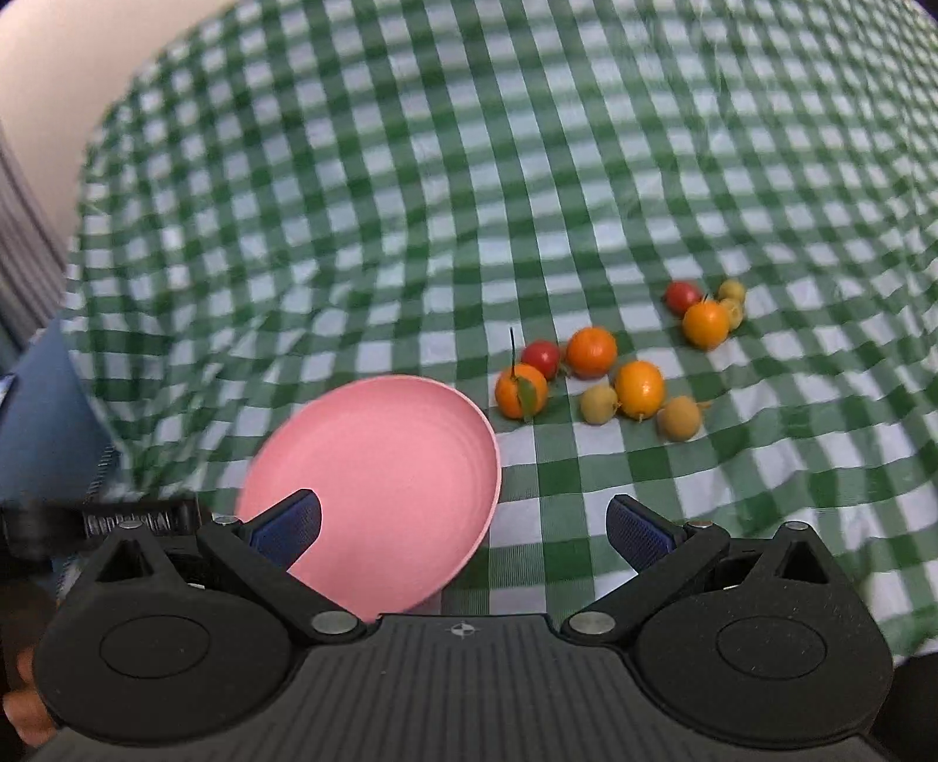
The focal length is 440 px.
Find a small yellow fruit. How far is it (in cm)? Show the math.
Location: (601, 400)
Endpoints: (592, 386), (606, 422)
Apparent size = √((606 − 592)² + (422 − 386)²) = 39 px
Actual size ≈ 2.9 cm
Distance = focal length × actual size / apparent size = 440 × 2.9 / 39 = 32.7 cm
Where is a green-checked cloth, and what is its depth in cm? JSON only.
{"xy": [327, 194], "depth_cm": 50.0}
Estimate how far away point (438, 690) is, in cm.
4.4
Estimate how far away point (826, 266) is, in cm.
34.5
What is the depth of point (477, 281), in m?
0.449
